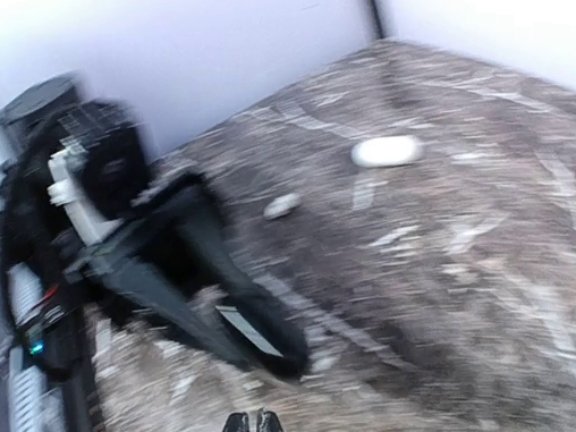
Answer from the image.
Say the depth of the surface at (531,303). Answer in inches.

That's 10.4 in.

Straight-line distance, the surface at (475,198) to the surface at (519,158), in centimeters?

About 8.8 cm apart.

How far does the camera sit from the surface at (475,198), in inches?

Roughly 14.3 in.

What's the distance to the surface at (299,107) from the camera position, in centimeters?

Estimated at 61.8 cm.

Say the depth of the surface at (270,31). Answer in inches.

27.3 in or so.

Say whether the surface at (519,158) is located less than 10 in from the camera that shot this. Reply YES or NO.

NO.

